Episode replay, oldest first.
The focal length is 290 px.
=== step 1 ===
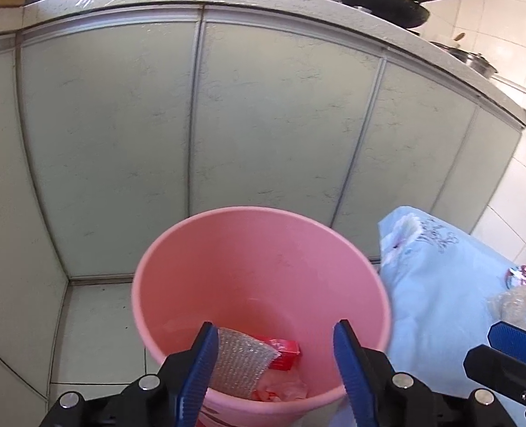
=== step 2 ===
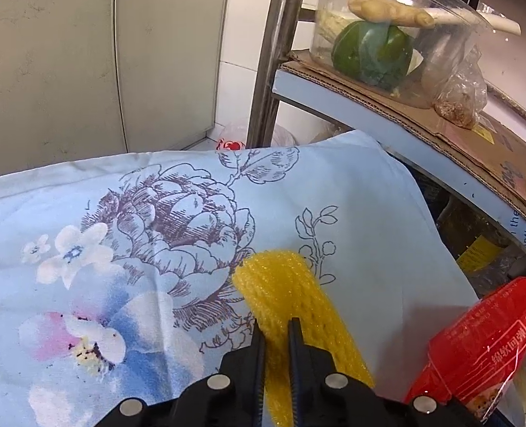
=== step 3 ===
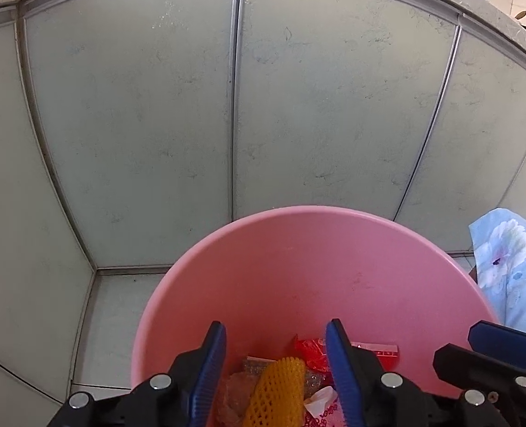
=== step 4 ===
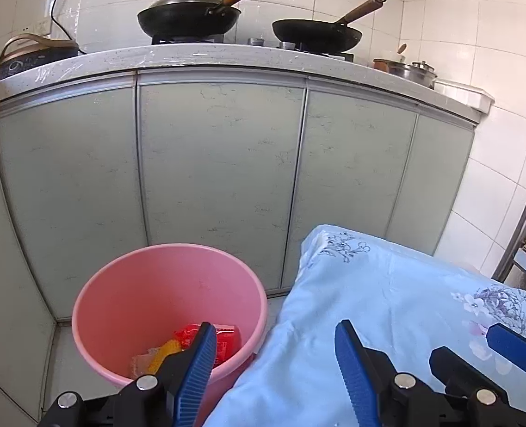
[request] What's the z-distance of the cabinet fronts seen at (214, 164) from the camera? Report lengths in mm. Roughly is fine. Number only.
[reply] 679
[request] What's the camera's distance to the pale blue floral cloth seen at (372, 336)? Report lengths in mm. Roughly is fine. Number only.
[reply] 273
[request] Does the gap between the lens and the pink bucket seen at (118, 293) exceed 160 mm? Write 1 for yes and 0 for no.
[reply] 1
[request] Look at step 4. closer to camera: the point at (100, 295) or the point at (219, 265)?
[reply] point at (100, 295)
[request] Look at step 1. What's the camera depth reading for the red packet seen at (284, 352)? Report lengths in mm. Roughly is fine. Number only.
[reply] 359
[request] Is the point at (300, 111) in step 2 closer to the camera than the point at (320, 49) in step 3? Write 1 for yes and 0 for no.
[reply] 0
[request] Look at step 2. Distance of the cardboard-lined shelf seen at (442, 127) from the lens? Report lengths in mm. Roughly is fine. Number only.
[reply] 281
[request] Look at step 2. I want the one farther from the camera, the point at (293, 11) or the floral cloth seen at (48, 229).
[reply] point at (293, 11)
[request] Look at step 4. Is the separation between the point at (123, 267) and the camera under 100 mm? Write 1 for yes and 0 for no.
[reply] 0
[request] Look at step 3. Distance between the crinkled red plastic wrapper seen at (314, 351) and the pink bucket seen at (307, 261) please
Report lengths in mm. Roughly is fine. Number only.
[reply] 95
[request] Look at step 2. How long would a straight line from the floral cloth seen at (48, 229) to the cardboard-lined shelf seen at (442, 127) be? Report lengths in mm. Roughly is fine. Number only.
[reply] 394
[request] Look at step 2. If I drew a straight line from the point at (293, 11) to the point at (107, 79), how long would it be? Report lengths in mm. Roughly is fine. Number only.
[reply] 517
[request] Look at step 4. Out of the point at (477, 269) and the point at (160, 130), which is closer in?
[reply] point at (160, 130)
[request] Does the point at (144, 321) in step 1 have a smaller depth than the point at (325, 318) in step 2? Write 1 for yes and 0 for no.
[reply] 0
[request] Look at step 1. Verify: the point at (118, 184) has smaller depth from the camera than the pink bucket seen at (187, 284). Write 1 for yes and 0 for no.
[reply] 0
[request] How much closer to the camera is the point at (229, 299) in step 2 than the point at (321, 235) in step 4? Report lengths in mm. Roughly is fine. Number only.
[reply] 293
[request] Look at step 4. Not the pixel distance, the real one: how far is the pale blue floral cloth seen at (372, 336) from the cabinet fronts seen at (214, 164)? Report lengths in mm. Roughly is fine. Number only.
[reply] 532
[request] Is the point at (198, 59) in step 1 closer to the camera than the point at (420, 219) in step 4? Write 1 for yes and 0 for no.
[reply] 1
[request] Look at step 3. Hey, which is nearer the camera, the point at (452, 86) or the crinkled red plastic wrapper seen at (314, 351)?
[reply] crinkled red plastic wrapper seen at (314, 351)
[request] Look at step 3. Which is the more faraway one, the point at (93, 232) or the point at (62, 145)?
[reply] point at (93, 232)
